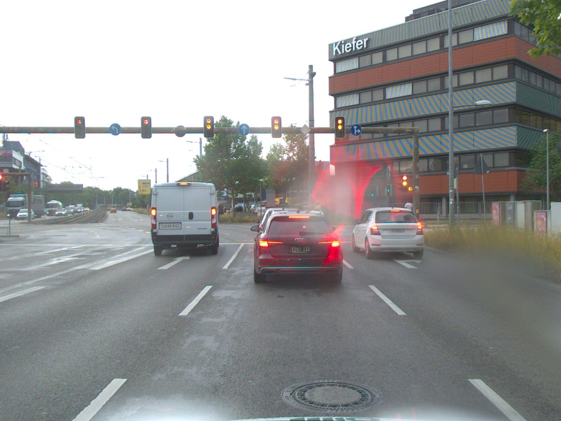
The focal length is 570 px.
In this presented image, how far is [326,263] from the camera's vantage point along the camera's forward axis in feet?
34.8

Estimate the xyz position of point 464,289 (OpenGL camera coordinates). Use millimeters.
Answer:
(3345, -1375, -10147)

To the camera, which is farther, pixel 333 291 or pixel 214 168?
pixel 214 168

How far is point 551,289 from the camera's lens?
10.3 m

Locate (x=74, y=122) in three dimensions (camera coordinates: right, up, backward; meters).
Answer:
(-10.20, 4.18, -28.57)

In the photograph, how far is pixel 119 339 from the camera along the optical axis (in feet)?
21.5

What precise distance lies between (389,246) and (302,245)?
604cm

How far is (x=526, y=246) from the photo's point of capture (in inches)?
570

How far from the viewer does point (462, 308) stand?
332 inches

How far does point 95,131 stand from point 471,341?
25752 mm

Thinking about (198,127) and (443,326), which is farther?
(198,127)

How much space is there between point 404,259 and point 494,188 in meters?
41.1

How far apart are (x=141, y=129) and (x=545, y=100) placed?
4469 cm

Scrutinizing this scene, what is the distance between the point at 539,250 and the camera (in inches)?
513

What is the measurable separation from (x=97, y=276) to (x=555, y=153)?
150 feet

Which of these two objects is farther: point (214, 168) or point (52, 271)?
point (214, 168)

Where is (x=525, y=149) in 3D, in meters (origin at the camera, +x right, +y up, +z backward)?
(23.63, 5.62, -53.52)

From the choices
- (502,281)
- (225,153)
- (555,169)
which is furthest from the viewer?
(225,153)

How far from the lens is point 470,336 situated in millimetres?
6610

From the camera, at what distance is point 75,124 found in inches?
1129

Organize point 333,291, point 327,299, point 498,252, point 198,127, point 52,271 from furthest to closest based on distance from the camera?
1. point 198,127
2. point 498,252
3. point 52,271
4. point 333,291
5. point 327,299

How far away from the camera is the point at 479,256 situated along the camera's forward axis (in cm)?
1482

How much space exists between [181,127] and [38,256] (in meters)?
12.7
